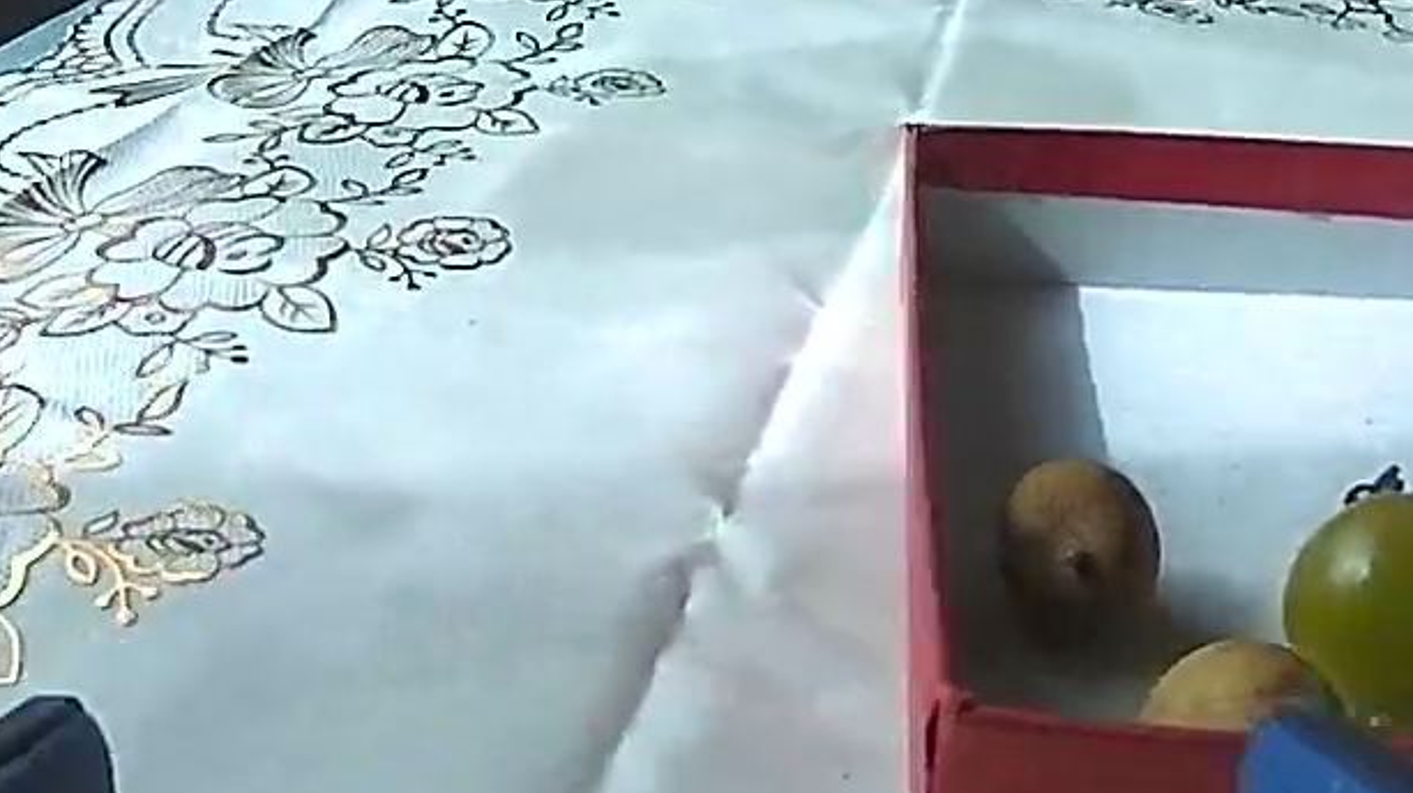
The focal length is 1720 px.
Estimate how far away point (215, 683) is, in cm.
24.5
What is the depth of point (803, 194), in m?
0.408
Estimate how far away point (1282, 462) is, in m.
0.298
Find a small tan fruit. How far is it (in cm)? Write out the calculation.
Position in the image: (1079, 559)
Edge pixels: (1037, 466), (1115, 623)
Apparent span = √((1115 - 1037)² + (623 - 466)²) = 175 px
Physical span ≈ 2.6 cm
Depth = focal length × physical span / apparent span = 1720 × 2.6 / 175 = 25.6 cm
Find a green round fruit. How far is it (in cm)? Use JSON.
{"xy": [1400, 609], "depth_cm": 21.7}
